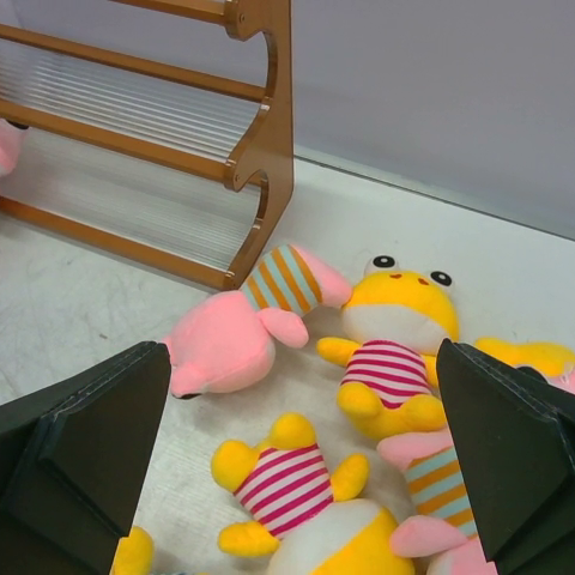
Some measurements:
If the pink toy at x=222, y=346 and the yellow pink-striped toy at x=312, y=524 are sorted by x with reverse=True, which ends up last, the yellow pink-striped toy at x=312, y=524 or the pink toy at x=222, y=346?
Answer:
The pink toy.
If a tool sweeps the yellow pink-striped toy at x=312, y=524 leftward in the camera image, does the yellow pink-striped toy at x=312, y=524 get closer to the pink toy at x=222, y=346?
Answer:
Yes.
